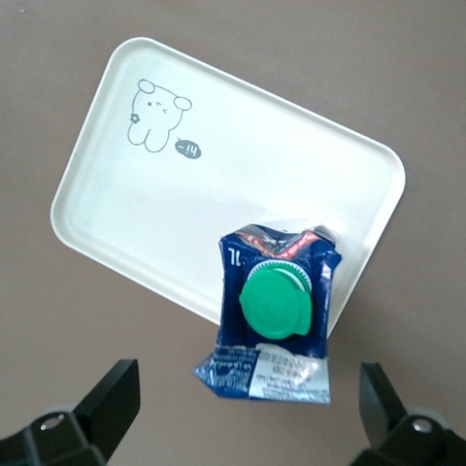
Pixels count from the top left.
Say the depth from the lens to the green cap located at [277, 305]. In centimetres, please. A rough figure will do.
20
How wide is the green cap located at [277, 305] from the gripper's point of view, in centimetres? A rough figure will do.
4
